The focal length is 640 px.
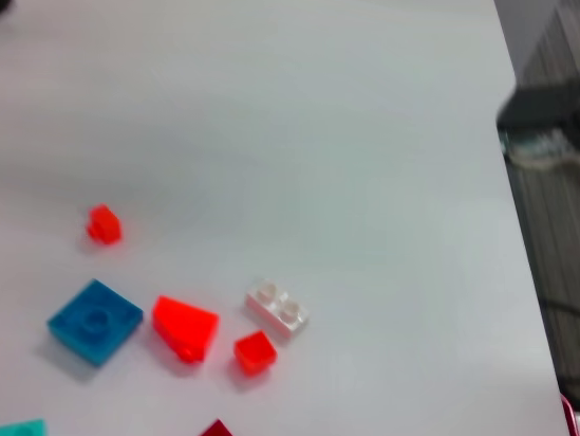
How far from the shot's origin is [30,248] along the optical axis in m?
0.334

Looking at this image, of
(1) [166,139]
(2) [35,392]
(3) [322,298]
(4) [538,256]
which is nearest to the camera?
(2) [35,392]

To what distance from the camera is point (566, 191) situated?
1.577 metres

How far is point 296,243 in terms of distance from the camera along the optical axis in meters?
0.360

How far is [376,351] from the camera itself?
0.324m

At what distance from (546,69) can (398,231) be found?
1.656 meters

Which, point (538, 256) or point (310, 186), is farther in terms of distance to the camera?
point (538, 256)

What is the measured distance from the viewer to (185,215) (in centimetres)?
36.2

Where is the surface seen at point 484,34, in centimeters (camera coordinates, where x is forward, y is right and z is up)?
(51.8, 15.2, 14.4)

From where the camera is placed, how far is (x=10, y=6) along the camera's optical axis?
418 millimetres

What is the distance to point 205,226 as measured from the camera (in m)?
0.359

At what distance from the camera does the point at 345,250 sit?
1.187 ft

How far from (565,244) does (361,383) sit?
1.286 meters

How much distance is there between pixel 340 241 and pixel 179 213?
0.093m

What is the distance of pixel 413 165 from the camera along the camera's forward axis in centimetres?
41.3

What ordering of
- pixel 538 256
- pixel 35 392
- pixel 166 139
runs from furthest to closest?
pixel 538 256, pixel 166 139, pixel 35 392

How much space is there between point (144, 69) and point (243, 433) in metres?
0.260

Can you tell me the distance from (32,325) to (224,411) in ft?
0.332

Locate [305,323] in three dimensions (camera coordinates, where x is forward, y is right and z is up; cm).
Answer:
(32.8, 0.8, -5.4)

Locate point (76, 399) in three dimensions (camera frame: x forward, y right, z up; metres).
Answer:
(0.286, -0.096, -0.081)

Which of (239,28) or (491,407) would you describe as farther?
(239,28)

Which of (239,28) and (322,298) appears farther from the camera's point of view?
(239,28)

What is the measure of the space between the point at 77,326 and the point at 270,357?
9.1 cm
